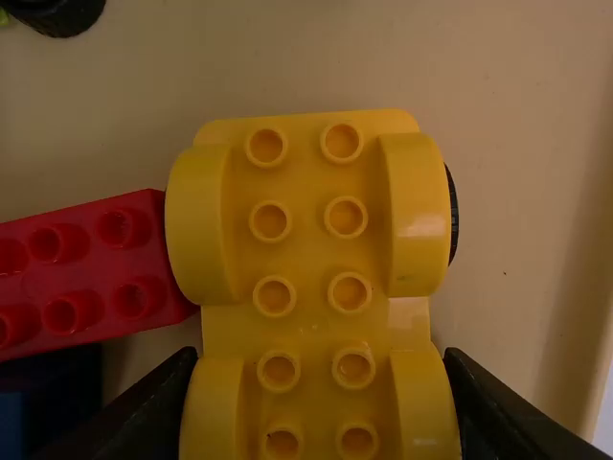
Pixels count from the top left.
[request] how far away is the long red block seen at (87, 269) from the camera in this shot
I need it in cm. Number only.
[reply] 8.4
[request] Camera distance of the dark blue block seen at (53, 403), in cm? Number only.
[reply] 8.2
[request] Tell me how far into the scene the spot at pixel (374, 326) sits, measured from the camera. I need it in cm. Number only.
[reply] 7.9
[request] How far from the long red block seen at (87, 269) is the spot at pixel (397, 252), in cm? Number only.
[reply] 6.9
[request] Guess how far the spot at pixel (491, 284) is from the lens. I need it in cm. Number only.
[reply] 9.7
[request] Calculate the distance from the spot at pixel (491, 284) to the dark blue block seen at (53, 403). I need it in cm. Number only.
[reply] 10.8
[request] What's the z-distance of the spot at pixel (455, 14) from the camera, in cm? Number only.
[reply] 9.8
